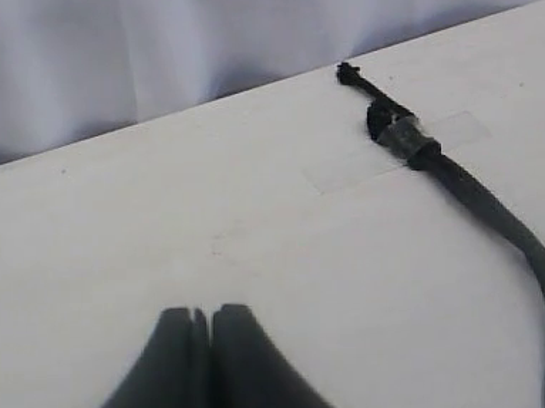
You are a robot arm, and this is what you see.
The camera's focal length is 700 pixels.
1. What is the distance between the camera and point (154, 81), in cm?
55.6 cm
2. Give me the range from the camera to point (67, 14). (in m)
0.487 m
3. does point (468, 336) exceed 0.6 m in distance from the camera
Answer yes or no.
No
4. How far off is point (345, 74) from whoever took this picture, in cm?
59.7 cm
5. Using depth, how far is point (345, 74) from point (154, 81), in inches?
6.3 in
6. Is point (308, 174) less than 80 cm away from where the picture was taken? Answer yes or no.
Yes
